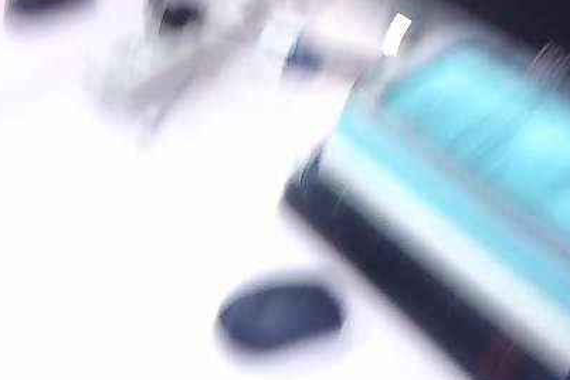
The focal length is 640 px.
1. What length does the small rounded black mouse near (282, 315) have? Tell me briefly.
3.4 inches or so.
2. What's the 3D distance the small rounded black mouse near (282, 315) to the pale desk near (41, 277)? Answer in a sentence.
My estimate is 8.3 inches.
3. Camera-to-pale desk near (41, 277) range? Tell me briefly.
About 20.9 inches.
